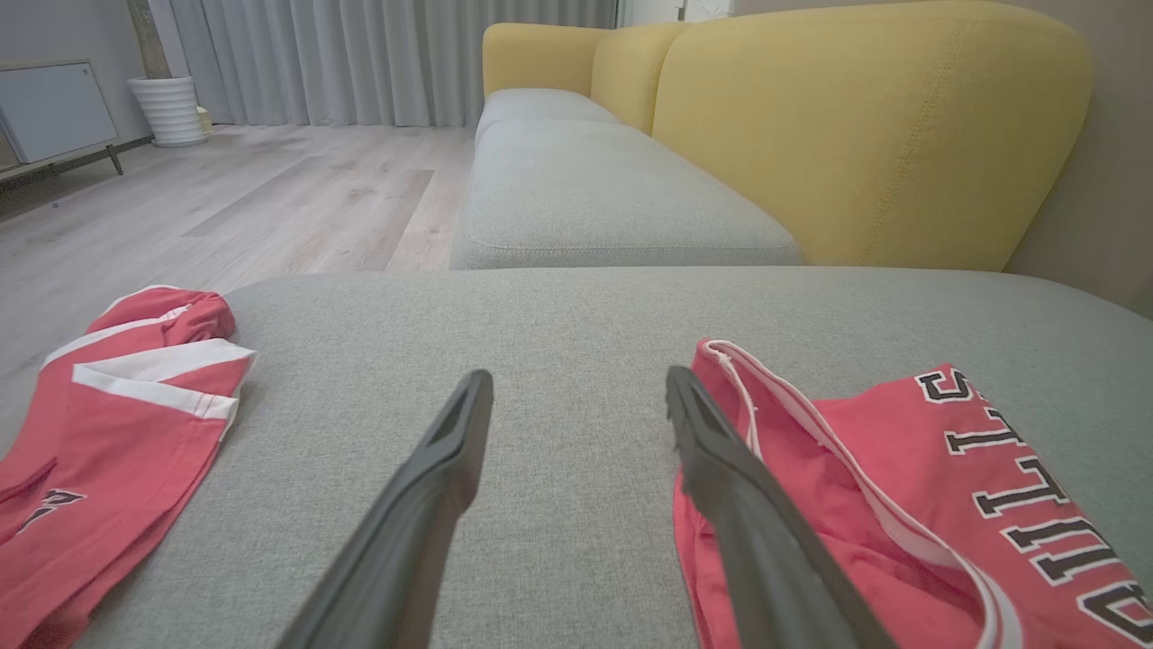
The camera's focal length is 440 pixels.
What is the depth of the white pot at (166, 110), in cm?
239.5
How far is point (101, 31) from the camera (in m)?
2.166
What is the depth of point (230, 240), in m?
1.409
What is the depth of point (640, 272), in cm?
48.3
